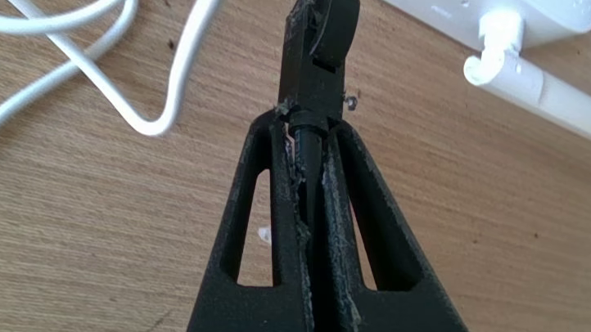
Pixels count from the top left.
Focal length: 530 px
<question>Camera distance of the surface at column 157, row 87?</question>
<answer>0.14 meters.</answer>
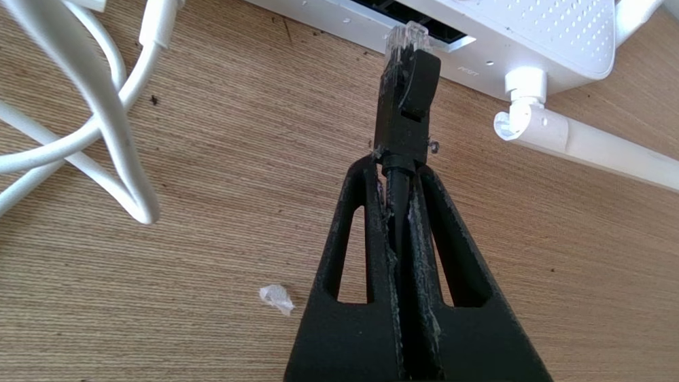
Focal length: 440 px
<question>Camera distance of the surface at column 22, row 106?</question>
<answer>0.10 meters.</answer>
